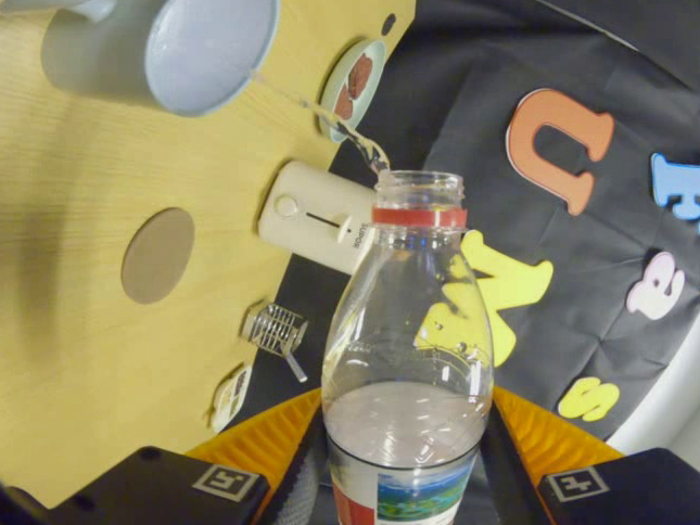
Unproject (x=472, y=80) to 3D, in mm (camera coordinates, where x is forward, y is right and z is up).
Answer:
(722, 282, 510)

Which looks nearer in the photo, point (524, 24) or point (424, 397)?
point (424, 397)

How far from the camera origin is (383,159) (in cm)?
76.6

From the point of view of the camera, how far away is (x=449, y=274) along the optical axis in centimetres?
10.3

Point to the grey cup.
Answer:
[163,38]

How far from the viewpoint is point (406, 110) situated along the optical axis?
0.754 m

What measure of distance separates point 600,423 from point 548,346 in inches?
22.66

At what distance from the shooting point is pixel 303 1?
9.97 inches

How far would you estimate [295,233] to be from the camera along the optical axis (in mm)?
456

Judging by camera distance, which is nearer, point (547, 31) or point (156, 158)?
point (156, 158)

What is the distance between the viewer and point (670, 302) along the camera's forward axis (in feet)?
2.753

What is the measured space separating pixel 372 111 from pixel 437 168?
22.1 centimetres

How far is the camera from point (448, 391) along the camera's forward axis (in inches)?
3.84

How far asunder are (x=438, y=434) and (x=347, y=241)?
0.360 meters

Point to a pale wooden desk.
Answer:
(26, 174)

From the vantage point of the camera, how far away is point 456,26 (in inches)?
27.55

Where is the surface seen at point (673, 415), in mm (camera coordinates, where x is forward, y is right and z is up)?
(1056, 1576, -945)

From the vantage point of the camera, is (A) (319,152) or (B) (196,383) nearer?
(B) (196,383)

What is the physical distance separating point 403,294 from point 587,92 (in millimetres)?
1024
